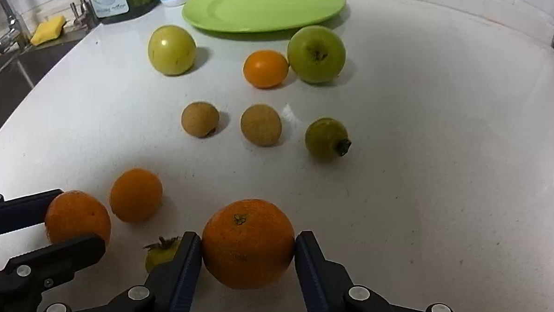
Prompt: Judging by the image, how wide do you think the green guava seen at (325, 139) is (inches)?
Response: 1 in wide.

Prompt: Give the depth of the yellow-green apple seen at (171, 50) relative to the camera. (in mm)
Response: Looks like 250 mm.

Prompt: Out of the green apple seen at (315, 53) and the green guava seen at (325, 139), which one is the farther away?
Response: The more distant is the green apple.

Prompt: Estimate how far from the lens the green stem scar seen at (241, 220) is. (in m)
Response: The green stem scar seen at (241, 220) sits about 0.12 m away.

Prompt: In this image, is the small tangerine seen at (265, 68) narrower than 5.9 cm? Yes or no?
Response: Yes

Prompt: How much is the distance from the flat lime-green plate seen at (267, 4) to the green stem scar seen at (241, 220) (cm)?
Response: It's about 35 cm.

